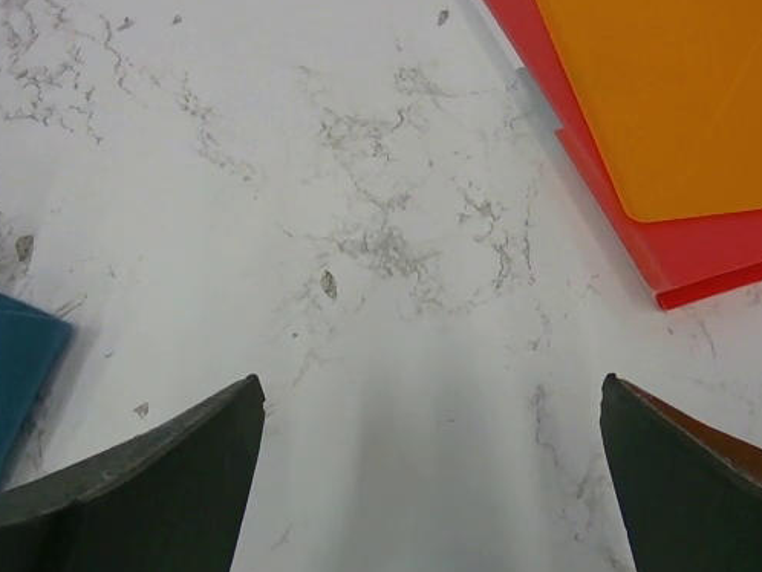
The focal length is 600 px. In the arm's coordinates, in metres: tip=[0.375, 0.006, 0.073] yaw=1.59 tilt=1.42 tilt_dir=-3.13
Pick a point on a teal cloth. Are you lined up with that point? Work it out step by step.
Teal cloth: pixel (8, 344)
Spot straight below the gripper: (432, 469)
Offset right in the picture: about -0.141 m
Offset up in the picture: about 0.036 m
Picture right, in the arm's axes = (cos(yaw), sin(yaw)) = (cos(1.59), sin(1.59)) = (-0.019, 1.000)
Picture up, in the arm's axes = (-sin(yaw), cos(yaw)) = (-1.000, -0.019)
Move = offset right * picture right + offset up * picture up = -0.141 * (-0.019, 1.000) + 0.036 * (-1.000, -0.019) = (-0.033, -0.142) m
Goal = tip + move = (0.375, 0.006) + (-0.033, -0.142) = (0.342, -0.136) m
Length of the move = sqrt((-0.033)^2 + (-0.142)^2) = 0.146 m
Lined up (within 0.02 m)? 0.146 >= 0.02, so no
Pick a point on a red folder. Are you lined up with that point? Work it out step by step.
Red folder: pixel (689, 260)
Spot straight below the gripper: (432, 469)
Offset right in the picture: about 0.095 m
Offset up in the picture: about 0.069 m
Picture right, in the arm's axes = (cos(yaw), sin(yaw)) = (cos(1.59), sin(1.59)) = (-0.019, 1.000)
Picture up, in the arm's axes = (-sin(yaw), cos(yaw)) = (-1.000, -0.019)
Move = offset right * picture right + offset up * picture up = 0.095 * (-0.019, 1.000) + 0.069 * (-1.000, -0.019) = (-0.071, 0.094) m
Goal = tip + move = (0.375, 0.006) + (-0.071, 0.094) = (0.304, 0.100) m
Length of the move = sqrt((-0.071)^2 + 0.094^2) = 0.118 m
Lined up (within 0.02 m)? 0.118 >= 0.02, so no
